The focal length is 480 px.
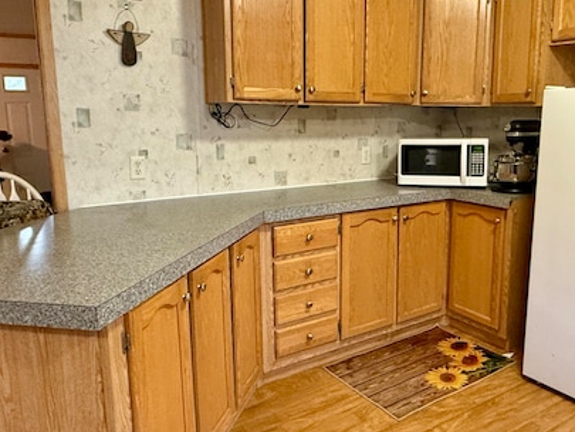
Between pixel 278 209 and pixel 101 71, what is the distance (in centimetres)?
107

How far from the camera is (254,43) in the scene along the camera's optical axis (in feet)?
7.96

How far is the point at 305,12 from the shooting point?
251 cm

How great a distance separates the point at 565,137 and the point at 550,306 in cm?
84

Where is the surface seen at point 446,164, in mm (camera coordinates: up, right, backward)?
(319, 978, -2857)

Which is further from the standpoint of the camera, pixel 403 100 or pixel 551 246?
pixel 403 100

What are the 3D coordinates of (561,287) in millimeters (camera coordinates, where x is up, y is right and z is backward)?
(-350, 1334, -2226)

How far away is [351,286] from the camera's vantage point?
2.68m

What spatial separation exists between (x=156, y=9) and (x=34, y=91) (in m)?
5.79

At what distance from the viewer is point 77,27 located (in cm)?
233

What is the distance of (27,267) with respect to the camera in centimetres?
153

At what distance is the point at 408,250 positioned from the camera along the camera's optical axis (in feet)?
9.19

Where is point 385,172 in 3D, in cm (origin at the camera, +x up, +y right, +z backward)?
(31, 70, -334)

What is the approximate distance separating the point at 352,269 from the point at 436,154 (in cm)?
90

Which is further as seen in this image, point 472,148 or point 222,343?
point 472,148

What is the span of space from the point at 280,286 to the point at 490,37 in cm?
192

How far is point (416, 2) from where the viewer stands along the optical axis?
112 inches

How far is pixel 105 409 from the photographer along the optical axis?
1.35 metres

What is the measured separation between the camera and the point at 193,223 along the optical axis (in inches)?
81.3

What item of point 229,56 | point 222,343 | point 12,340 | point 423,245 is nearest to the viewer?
point 12,340

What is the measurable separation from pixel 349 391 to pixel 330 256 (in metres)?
0.69

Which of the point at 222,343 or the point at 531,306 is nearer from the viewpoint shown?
the point at 222,343

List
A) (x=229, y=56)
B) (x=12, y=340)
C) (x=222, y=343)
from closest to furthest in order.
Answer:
(x=12, y=340), (x=222, y=343), (x=229, y=56)
